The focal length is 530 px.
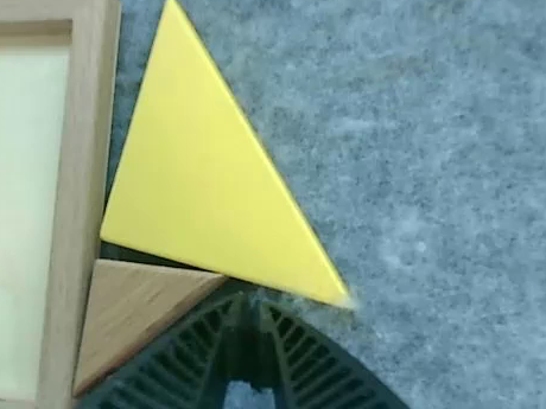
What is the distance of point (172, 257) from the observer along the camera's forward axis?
13.7 cm

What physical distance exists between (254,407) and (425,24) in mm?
108

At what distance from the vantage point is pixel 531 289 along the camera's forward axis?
126mm

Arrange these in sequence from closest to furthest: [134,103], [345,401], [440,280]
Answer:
1. [345,401]
2. [440,280]
3. [134,103]

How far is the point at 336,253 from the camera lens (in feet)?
0.445

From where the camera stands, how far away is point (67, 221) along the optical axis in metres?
0.141

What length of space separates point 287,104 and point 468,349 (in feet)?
0.252

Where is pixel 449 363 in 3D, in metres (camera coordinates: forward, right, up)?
(0.126, 0.042, -0.038)

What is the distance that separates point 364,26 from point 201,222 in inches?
2.69

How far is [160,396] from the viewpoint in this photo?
0.306 feet

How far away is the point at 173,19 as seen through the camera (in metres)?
0.149

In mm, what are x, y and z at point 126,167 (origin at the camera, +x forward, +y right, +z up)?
(143, -39, 10)

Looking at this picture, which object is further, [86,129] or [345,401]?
[86,129]

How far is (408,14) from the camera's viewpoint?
143 mm

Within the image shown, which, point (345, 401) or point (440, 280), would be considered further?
point (440, 280)

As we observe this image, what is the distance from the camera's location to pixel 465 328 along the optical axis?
0.127 meters

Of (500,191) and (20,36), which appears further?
(20,36)

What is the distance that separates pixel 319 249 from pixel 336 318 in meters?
0.018

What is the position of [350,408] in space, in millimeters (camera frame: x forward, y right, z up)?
(90, 13, -34)

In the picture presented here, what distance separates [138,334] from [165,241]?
0.024m

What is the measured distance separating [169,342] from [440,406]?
66mm

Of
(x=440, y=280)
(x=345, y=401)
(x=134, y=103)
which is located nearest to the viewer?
(x=345, y=401)

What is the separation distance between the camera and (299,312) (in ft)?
0.440
